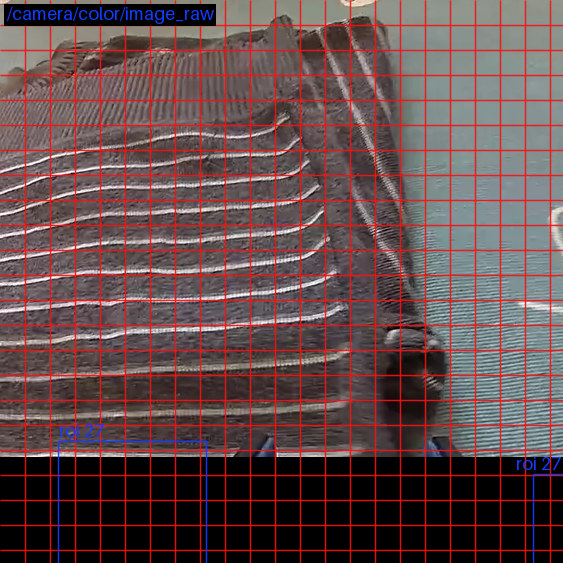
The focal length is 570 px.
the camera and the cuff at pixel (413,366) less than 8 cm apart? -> no
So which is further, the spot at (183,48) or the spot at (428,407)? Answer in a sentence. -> I'd go with the spot at (183,48).
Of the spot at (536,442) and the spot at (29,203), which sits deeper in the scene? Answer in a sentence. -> It would be the spot at (29,203).
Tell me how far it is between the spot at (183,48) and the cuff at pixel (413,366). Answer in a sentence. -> It comes to 24 cm.
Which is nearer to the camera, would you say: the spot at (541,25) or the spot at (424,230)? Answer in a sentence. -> The spot at (424,230) is nearer.
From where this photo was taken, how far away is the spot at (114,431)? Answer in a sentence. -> That's 19 cm.
